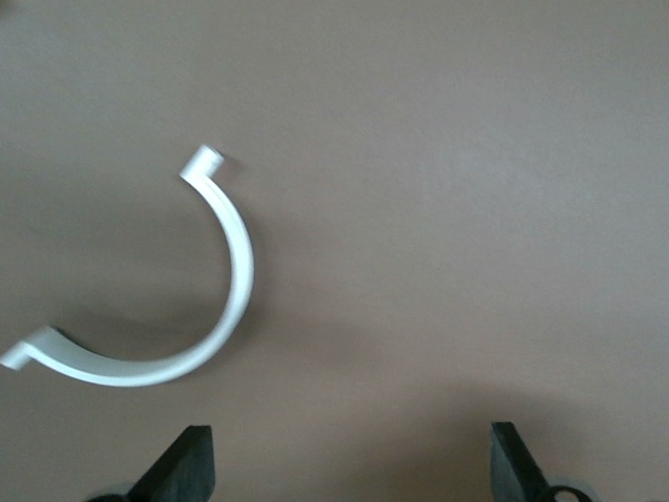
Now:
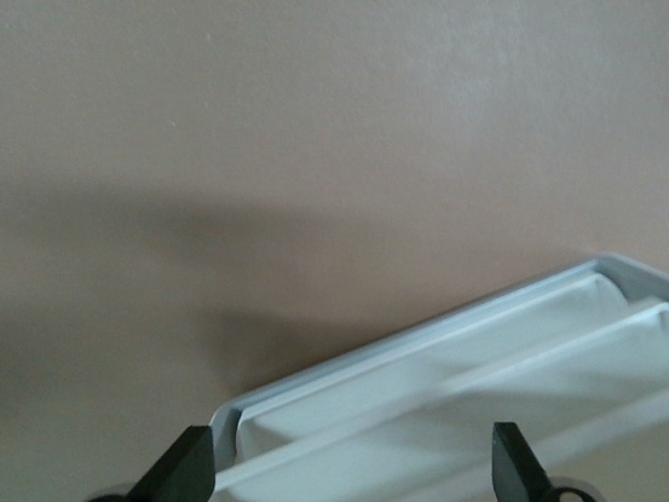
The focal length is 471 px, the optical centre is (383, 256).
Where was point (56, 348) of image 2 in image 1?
out of view
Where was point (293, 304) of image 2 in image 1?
out of view
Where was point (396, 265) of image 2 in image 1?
out of view
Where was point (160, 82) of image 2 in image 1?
[354, 435]
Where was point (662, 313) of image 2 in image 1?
out of view
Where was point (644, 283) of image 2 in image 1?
out of view
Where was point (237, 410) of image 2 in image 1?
out of view
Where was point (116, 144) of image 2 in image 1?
[314, 474]
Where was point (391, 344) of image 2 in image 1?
out of view
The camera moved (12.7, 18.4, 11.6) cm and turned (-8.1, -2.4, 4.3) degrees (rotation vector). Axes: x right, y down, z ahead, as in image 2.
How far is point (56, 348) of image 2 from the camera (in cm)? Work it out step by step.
Match in image 1: out of view, so can't triangulate
Depth by eye ≈ 30.0 cm
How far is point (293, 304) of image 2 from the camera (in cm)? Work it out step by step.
Match in image 1: out of view, so can't triangulate
Depth by eye ≈ 30.6 cm
